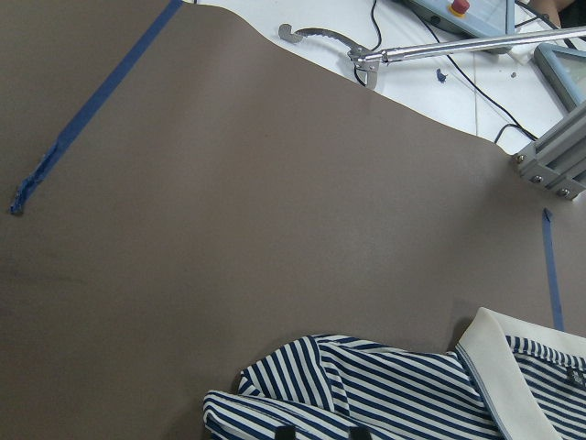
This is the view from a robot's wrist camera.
The spot at column 65, row 112 sits 29.2 cm from the camera.
Compared with the spot at column 81, row 150, the spot at column 472, row 29 is farther from the lens by 46.4 cm.
The spot at column 464, row 261 has a depth from the camera of 34.8 cm.
The nearer to the camera, of the spot at column 372, row 405 and the spot at column 295, row 162, is the spot at column 372, row 405.
The picture puts the spot at column 372, row 363 at a depth of 26.0 cm.
The Euclidean distance from the spot at column 372, row 405 to the spot at column 464, row 261 measures 15.4 cm.
